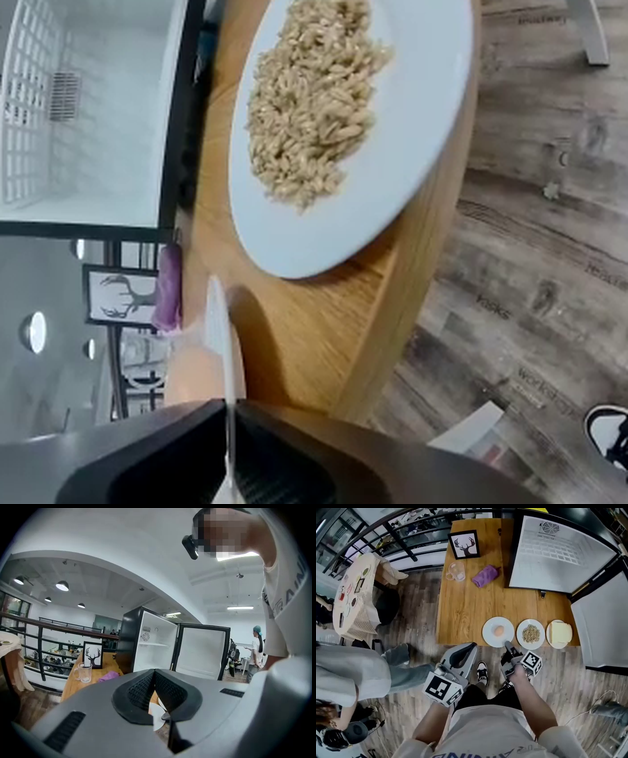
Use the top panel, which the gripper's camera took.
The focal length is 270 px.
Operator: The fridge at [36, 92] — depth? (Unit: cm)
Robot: 24.3
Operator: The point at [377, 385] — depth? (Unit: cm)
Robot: 10.0
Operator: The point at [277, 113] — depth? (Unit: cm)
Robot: 10.7
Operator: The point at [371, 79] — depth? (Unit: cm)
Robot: 8.0
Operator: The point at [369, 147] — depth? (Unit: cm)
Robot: 7.9
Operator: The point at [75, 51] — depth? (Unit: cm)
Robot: 29.2
